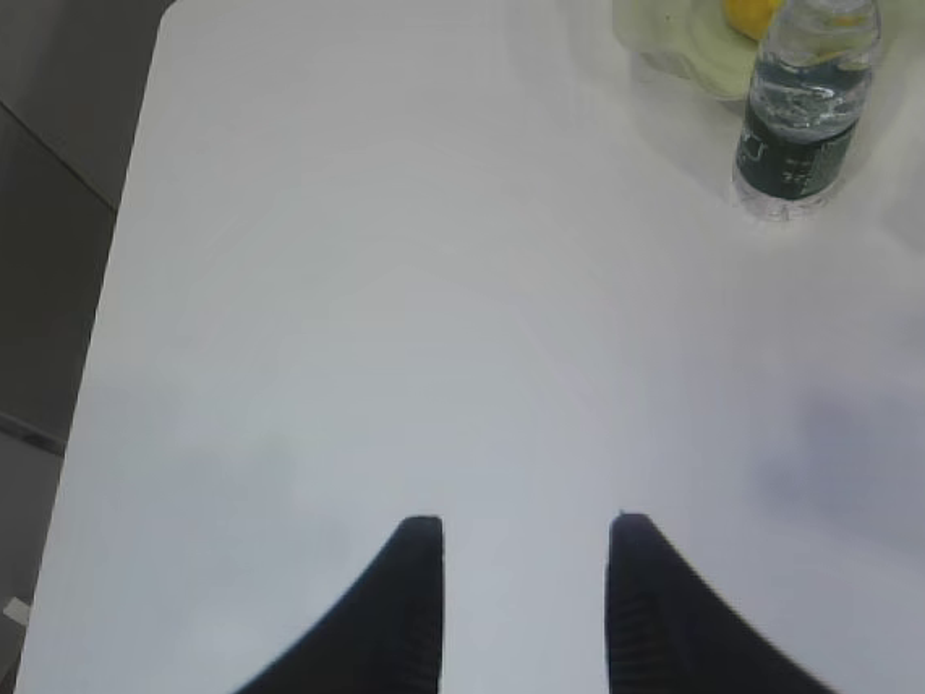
Query: Are the gripper fingertips closer than 7 inches to the bottle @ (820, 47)? Return JSON.
Result: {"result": false}
